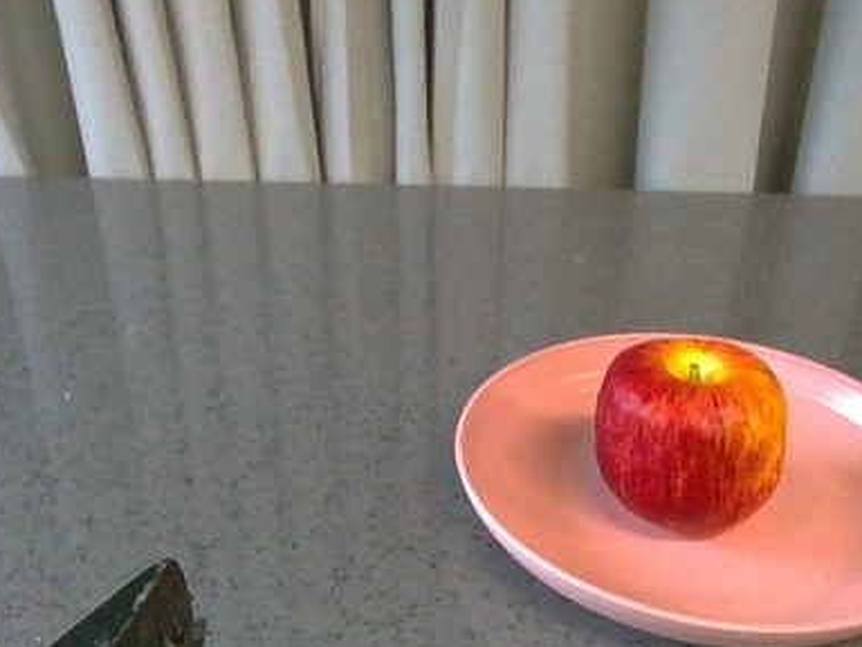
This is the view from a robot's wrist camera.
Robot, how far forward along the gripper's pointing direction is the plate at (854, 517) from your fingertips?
Around 198 mm forward.
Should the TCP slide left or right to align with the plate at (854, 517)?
Hmm, right.
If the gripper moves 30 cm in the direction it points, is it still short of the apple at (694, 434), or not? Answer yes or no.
no
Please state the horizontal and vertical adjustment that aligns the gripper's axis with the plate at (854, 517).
It's 141 mm right and 150 mm down in the gripper's frame.
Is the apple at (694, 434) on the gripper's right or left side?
Confirmed: right.
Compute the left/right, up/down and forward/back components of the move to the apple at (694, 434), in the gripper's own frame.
The hand-frame displacement from the fingertips to the apple at (694, 434) is 67 mm right, 96 mm down and 175 mm forward.
